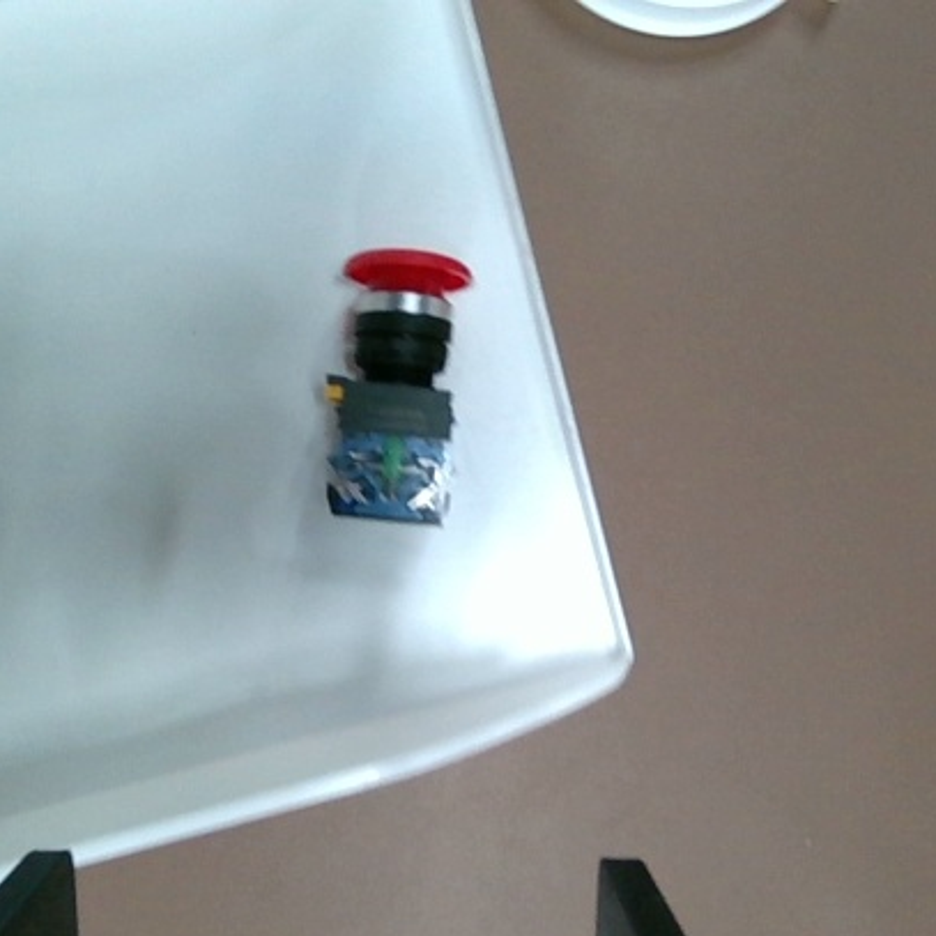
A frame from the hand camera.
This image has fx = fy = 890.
(1) What tool-frame translation puts the tip on the button at [401, 412]?
Options: 1cm right / 9cm up / 10cm forward | 1cm right / 9cm down / 10cm forward
Solution: 1cm right / 9cm up / 10cm forward
